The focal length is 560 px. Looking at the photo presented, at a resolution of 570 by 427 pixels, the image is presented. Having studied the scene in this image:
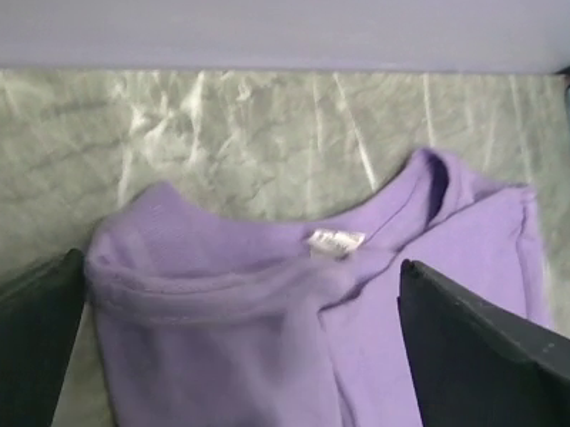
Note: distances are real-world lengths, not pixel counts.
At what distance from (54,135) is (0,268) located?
0.041 meters

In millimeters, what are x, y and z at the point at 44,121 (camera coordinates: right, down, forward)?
(-69, -26, 156)

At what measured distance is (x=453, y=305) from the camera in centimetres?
10.9

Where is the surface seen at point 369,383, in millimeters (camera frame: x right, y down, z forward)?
(34, 69, 229)

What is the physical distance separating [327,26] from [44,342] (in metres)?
0.152

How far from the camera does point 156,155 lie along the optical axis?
0.598 feet

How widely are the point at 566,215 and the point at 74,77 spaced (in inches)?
17.21

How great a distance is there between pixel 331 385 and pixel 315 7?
0.439 feet

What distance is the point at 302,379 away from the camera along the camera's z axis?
0.190 m

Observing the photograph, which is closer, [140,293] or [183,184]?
[140,293]

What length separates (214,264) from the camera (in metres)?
0.186

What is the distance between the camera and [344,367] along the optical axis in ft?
0.709

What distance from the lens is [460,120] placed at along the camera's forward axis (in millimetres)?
360

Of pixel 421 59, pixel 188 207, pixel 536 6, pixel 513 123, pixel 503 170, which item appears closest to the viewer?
pixel 188 207

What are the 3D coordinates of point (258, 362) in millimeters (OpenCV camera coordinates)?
(-9, 47, 178)

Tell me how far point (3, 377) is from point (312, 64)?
0.630 ft

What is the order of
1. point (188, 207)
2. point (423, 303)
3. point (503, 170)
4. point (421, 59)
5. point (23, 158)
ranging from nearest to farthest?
point (423, 303)
point (23, 158)
point (188, 207)
point (421, 59)
point (503, 170)

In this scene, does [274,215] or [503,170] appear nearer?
[274,215]

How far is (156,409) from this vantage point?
0.521 feet

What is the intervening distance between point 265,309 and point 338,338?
4.6cm

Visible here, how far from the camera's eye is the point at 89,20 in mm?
148

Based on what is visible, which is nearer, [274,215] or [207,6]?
[207,6]

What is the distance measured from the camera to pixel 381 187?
278 millimetres
